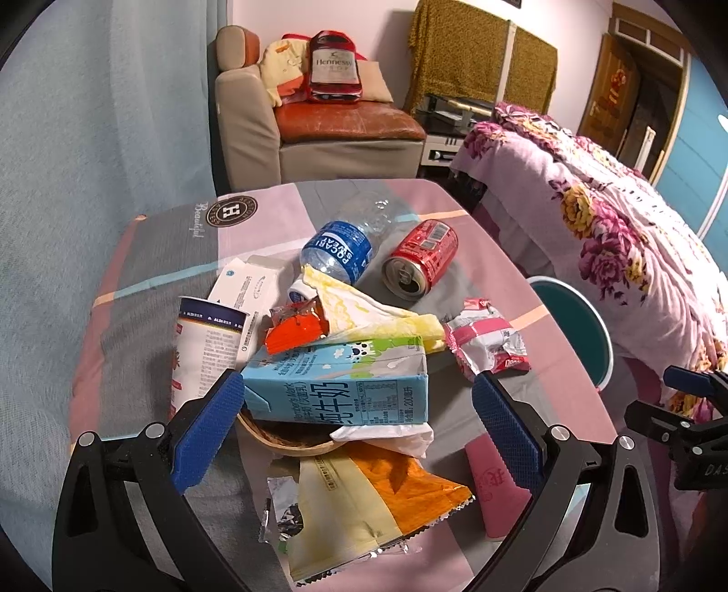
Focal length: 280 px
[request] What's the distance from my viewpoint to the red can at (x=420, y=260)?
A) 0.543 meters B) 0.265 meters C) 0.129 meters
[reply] B
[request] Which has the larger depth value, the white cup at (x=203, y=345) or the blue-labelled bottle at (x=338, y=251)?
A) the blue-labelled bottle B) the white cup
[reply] A
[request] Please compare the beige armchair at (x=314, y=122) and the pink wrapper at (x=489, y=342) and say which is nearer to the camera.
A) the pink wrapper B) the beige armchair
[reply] A
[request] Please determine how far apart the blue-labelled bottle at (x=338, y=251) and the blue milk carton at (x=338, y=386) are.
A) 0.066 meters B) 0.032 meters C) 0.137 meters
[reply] C
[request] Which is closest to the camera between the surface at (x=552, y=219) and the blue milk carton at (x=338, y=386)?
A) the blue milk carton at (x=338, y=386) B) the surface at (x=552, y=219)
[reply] A
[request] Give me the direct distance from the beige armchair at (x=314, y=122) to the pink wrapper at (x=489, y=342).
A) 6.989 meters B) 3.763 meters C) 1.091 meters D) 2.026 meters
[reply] C
